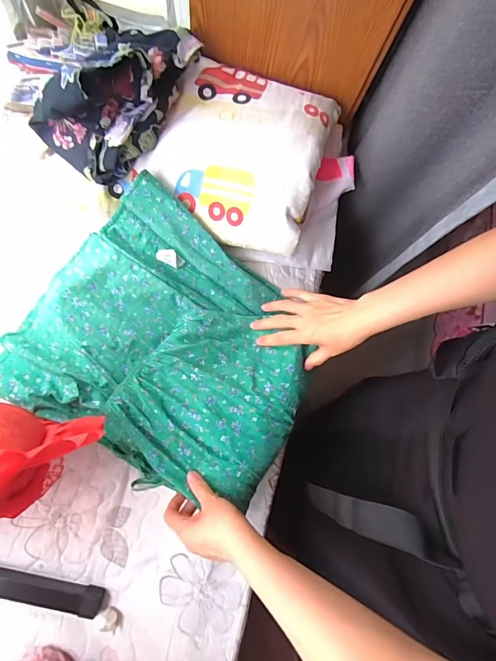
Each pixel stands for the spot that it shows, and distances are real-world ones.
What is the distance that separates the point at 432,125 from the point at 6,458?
634 mm

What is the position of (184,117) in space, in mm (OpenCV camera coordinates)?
(-97, -325, 579)

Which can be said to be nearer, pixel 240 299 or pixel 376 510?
pixel 376 510

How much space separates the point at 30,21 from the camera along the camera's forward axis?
0.635 metres

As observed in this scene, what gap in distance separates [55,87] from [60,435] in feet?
1.517

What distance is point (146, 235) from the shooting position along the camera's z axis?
1.974 ft

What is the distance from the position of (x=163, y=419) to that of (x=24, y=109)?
56.6 cm

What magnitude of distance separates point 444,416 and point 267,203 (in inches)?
13.71

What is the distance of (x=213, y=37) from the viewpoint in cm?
58.0

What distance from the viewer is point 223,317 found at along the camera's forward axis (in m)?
0.595

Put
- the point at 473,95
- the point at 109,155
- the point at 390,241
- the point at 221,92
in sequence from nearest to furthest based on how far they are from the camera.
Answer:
the point at 473,95
the point at 109,155
the point at 221,92
the point at 390,241

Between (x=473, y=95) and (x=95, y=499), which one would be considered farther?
(x=95, y=499)

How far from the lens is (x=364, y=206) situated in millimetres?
767

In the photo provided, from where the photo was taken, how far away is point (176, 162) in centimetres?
56.7

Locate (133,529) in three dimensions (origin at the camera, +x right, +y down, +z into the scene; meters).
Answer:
(-0.162, 0.279, 0.567)

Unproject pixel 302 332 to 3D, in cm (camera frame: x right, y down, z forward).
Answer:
(7.5, 0.1, 54.6)

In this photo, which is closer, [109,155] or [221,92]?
[109,155]

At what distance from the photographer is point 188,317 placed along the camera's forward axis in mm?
585

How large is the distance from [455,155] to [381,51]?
0.616ft

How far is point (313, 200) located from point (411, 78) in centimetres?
20.9

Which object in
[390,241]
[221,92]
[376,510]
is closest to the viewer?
[376,510]

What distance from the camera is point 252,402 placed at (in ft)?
1.747

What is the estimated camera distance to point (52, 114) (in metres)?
0.546
